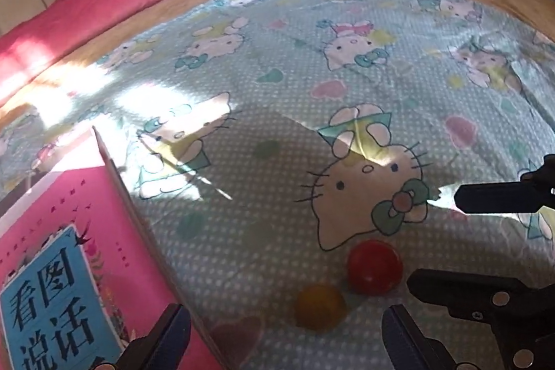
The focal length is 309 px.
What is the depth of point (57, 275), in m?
0.185
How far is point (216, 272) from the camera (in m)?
0.184
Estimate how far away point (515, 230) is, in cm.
17.2
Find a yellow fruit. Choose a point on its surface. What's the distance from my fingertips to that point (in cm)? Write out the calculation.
Where the fingertips would meet: pixel (288, 306), depth: about 13.1 cm
Yellow fruit: pixel (321, 306), depth: about 15.6 cm
Ahead = object depth - fingertip depth = 15.6 - 13.1 = 2.5 cm
Right of the fingertips: about 1.7 cm
Down from the fingertips: about 0.7 cm
Straight-line distance = sqrt(ahead^2 + right^2 + down^2) = sqrt(2.5^2 + 1.7^2 + 0.7^2) = 3.1 cm
